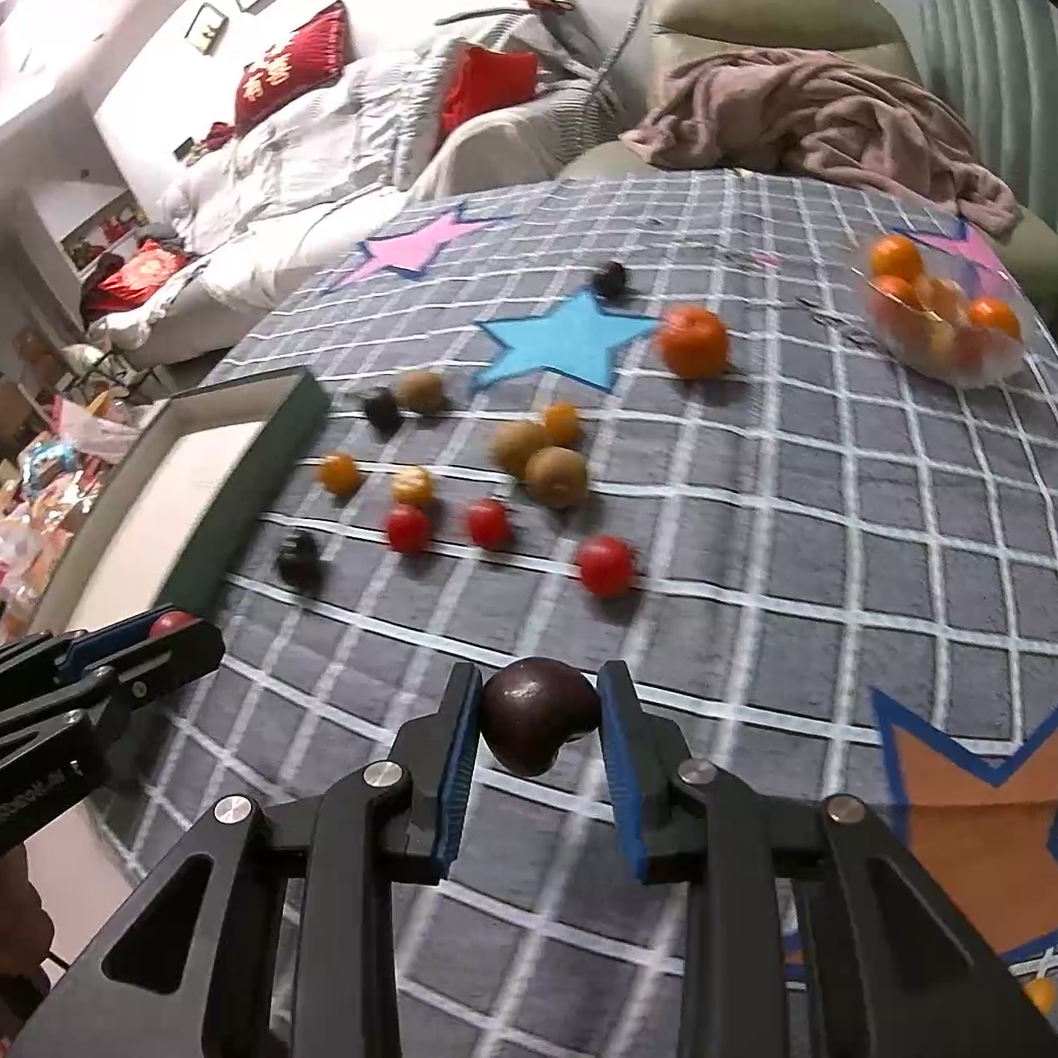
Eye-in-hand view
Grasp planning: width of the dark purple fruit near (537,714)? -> Somewhere near 2.8 centimeters.
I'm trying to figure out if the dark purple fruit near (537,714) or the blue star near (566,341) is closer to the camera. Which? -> The dark purple fruit sits closer.
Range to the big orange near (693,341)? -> Close to 22.3 centimeters.
